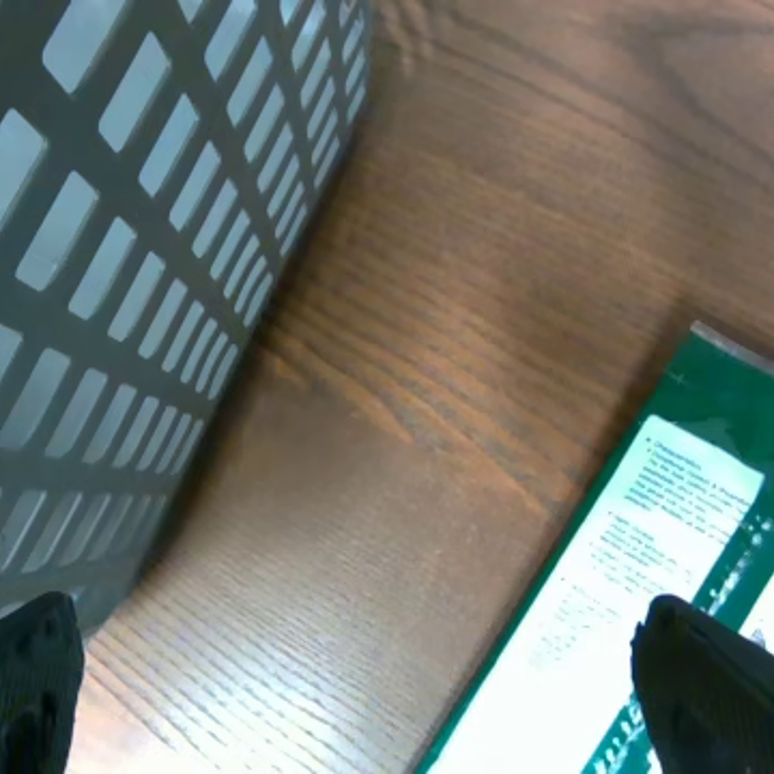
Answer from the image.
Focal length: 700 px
gripper approach distance the package located at 772,508 (centimetres): 15.9
sideways alignment to the package located at 772,508 (centimetres): right: 17.0
